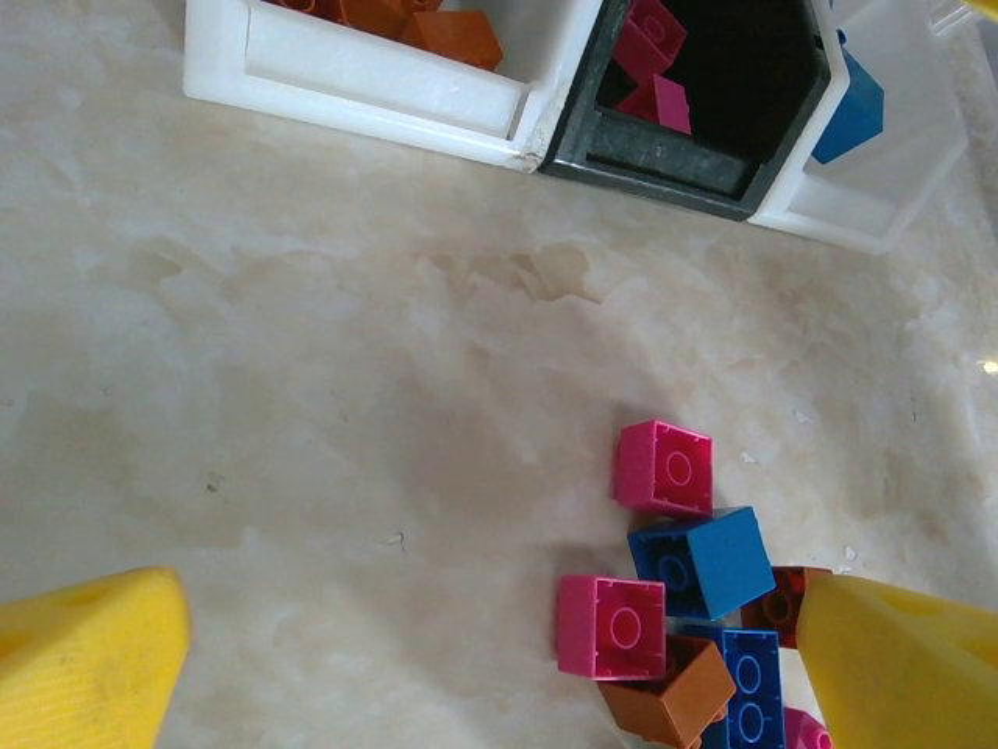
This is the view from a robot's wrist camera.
In this gripper camera view, is the pink lego located at [612, 620] too wide to fit between fingers that open to 15 millimetres? (yes/no) yes
the move from the pink lego located at [612, 620] to the blue brick located at [711, 562] in camera left/right, up/down, forward/back? No need to be exact. right 39 millimetres; up 14 millimetres; forward 16 millimetres
